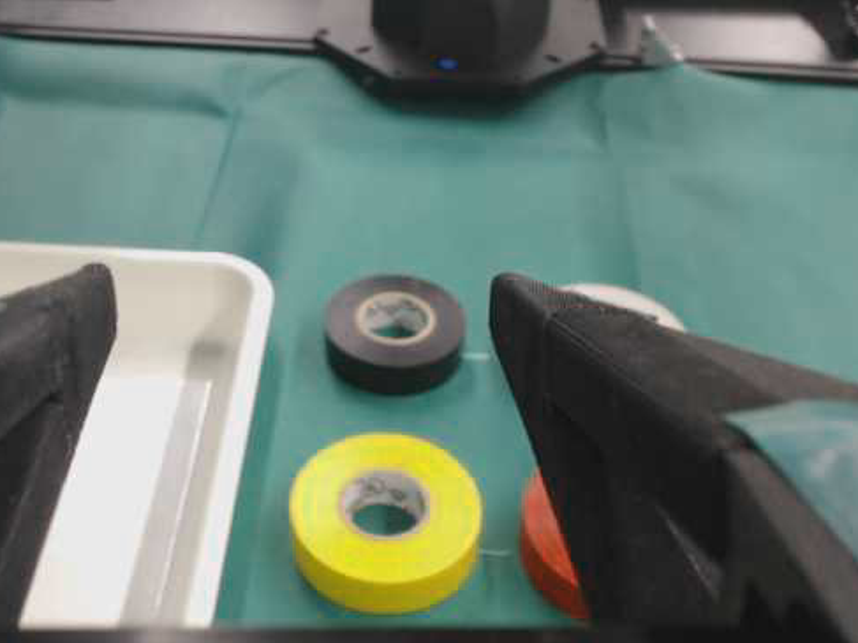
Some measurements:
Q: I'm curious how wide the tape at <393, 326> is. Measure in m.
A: Approximately 0.064 metres.
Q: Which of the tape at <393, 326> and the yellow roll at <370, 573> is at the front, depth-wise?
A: The yellow roll is closest.
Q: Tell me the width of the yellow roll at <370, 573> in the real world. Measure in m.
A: roughly 0.073 metres
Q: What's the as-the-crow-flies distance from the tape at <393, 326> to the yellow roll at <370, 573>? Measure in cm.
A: Somewhere around 16.4 centimetres.
